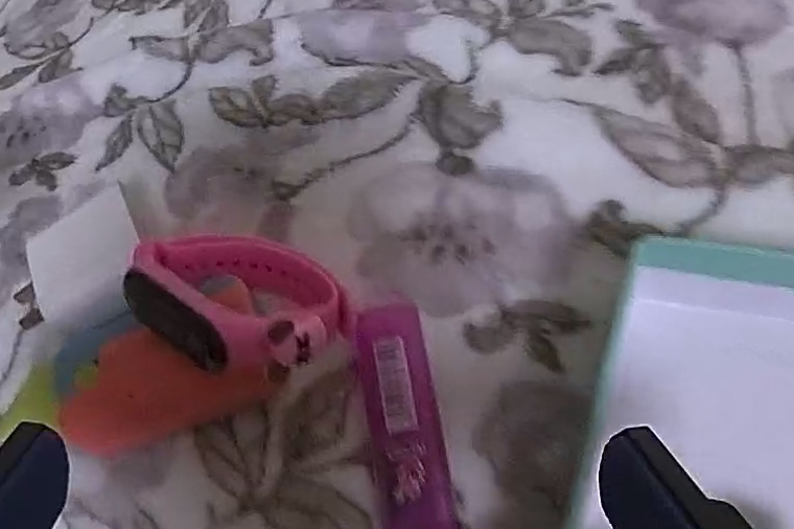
Input: left or right: which way does the purple tube at column 412, row 468 go to reach the pink smartwatch at column 168, row 303?
Output: Left
Input: The pink smartwatch at column 168, row 303 doesn't move. Which direction in the frame, up or down, does the purple tube at column 412, row 468 have to travel to reach it?
Output: Up
Input: Does the pink smartwatch at column 168, row 303 measure more than 50 millimeters in width?
Output: Yes
